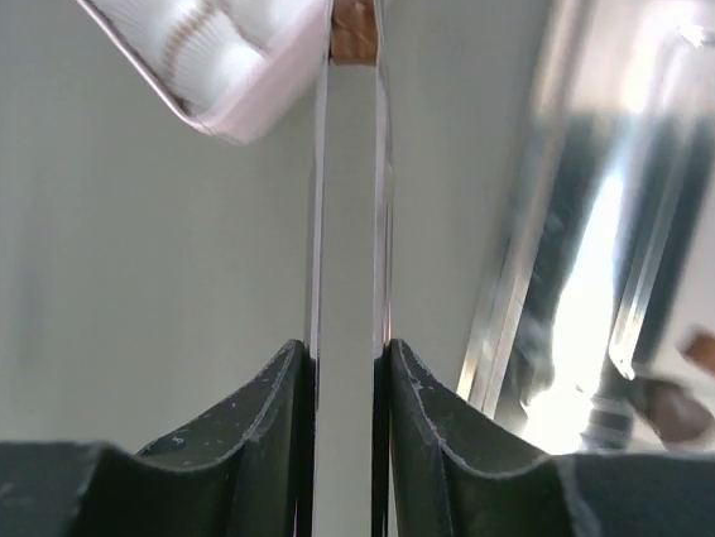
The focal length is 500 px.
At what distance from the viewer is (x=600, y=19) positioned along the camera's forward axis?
28.9 centimetres

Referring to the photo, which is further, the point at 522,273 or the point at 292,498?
the point at 522,273

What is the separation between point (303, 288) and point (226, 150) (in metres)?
0.109

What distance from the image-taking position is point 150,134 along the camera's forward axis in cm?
35.4

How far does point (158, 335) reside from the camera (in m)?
0.363

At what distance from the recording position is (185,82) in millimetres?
309

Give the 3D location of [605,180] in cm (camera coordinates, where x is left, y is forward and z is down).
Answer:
(-14.8, 29.5, -5.3)

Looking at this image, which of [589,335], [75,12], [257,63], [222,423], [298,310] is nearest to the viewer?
[222,423]

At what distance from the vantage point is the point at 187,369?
1.180 feet

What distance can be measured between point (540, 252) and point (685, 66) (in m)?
0.132

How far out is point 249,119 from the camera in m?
0.308

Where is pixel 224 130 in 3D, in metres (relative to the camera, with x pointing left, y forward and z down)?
(0.080, 0.298, -0.082)

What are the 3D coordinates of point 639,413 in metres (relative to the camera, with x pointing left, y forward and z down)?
(-0.173, 0.298, 0.089)

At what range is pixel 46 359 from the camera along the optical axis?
38.5 cm

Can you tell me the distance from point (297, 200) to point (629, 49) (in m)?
0.220

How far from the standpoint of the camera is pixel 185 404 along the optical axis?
36.2 cm

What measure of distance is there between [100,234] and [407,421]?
13.53 inches

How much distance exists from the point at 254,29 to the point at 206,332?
20.3 cm

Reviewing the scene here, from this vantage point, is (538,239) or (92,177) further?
(92,177)

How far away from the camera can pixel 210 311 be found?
13.90 inches

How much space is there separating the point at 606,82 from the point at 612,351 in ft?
0.528

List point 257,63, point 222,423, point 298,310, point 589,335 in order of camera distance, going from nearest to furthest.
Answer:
1. point 222,423
2. point 257,63
3. point 589,335
4. point 298,310
